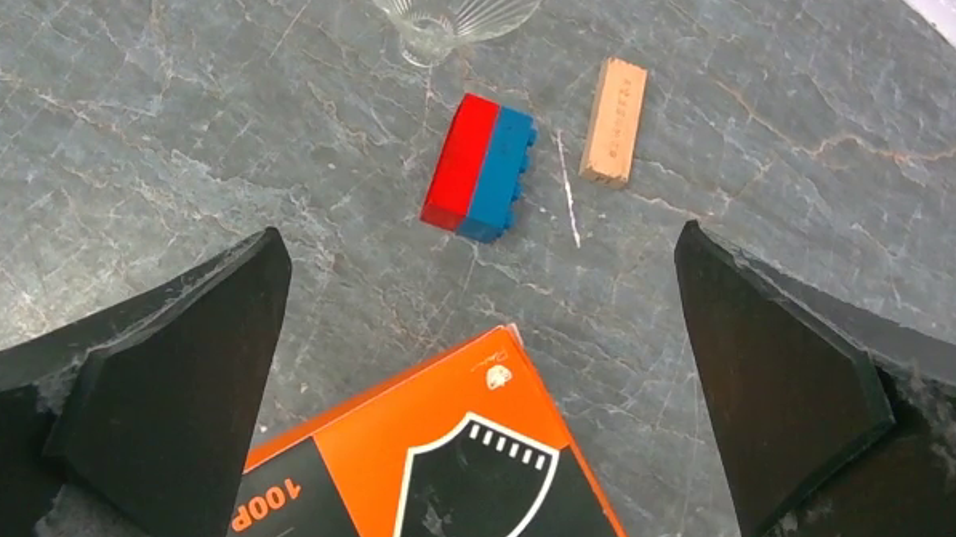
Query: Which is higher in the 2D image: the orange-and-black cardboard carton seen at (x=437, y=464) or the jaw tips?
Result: The jaw tips are higher in the 2D image.
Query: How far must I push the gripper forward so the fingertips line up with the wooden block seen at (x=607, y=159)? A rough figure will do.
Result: Ignoring sideways offset, the wooden block seen at (x=607, y=159) is ahead of the fingertips along the approach axis by 163 mm.
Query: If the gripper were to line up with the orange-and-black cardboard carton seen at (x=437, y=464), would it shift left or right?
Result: Horizontally, the orange-and-black cardboard carton seen at (x=437, y=464) is offset from the gripper to the left.
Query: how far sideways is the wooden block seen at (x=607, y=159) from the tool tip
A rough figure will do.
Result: The lateral shift required before the jaws line up with the wooden block seen at (x=607, y=159) is 67 mm right.
